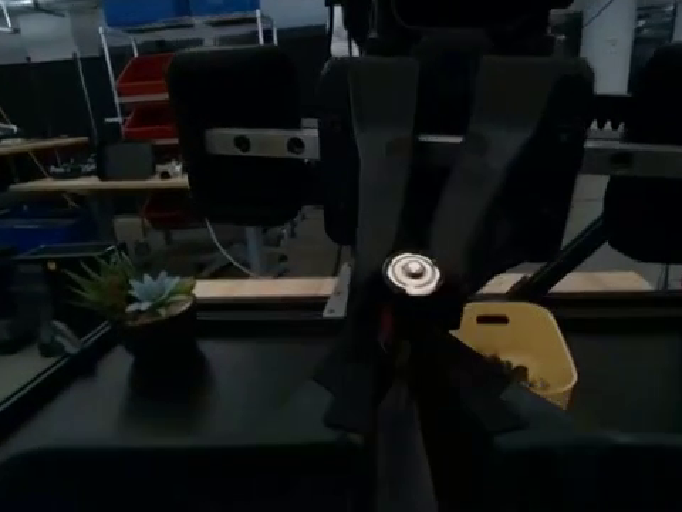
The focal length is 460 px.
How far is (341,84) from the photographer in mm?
134

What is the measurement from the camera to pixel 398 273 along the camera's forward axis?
0.288 ft

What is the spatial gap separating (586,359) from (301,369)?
0.979ft

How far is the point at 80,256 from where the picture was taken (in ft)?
6.980

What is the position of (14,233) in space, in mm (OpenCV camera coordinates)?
(-1867, -126, 2651)

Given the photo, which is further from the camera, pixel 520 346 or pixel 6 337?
pixel 6 337

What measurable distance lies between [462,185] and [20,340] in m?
2.814

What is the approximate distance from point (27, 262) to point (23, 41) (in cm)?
292.0

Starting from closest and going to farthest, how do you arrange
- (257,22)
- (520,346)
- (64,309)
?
(520,346) → (64,309) → (257,22)

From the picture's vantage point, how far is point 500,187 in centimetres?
10.3

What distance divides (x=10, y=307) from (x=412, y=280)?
2829 millimetres

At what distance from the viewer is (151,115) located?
3.305 metres

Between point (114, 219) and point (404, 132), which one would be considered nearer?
point (404, 132)

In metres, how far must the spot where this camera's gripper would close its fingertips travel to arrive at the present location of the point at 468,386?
0.039

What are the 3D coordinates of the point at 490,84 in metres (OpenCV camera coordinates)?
(0.040, -0.046, 0.122)

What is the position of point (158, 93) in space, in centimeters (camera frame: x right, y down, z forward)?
(-126.6, -112.9, 321.6)

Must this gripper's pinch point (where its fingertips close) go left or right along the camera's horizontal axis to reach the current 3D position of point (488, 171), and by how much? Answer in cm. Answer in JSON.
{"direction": "right", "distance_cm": 2.2}

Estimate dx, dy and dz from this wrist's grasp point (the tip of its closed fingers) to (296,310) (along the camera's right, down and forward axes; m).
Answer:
(-0.071, 0.052, 0.502)

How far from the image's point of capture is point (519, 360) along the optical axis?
1.521ft

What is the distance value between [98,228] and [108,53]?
1.341 metres

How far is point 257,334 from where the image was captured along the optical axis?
0.579 meters

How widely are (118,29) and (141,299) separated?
3466 millimetres

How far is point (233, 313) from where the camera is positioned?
2.020 feet

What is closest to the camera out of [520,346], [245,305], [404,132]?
[404,132]

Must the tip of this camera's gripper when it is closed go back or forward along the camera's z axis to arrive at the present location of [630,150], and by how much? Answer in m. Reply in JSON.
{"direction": "forward", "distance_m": 0.024}

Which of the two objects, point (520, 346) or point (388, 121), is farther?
point (520, 346)

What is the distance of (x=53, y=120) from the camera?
12.760ft
